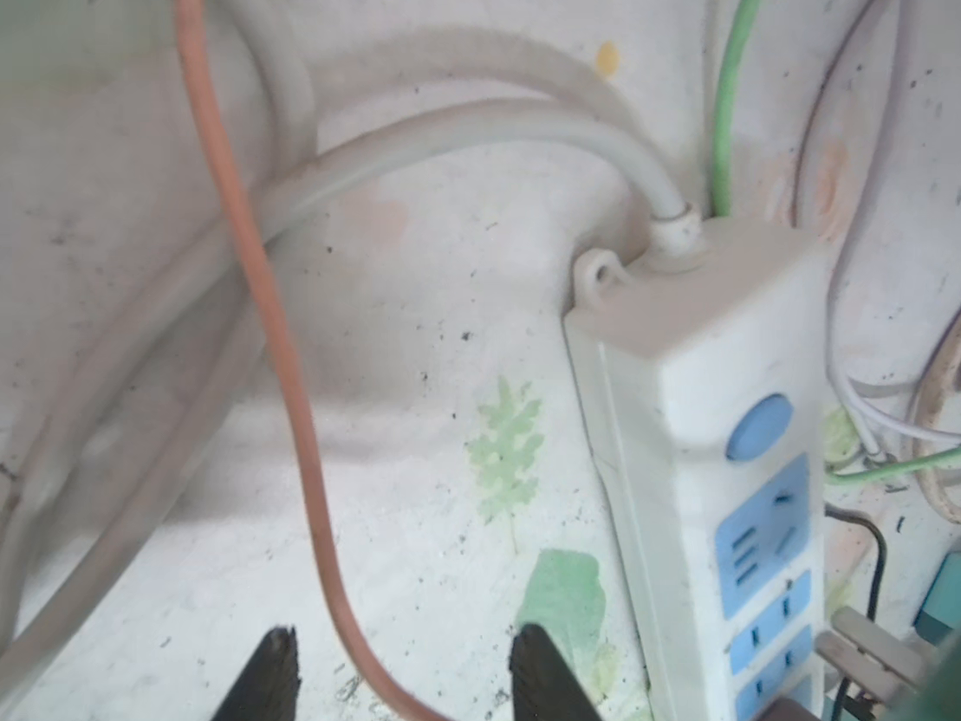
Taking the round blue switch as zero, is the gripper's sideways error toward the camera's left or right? Left.
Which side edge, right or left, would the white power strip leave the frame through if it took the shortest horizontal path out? Right.
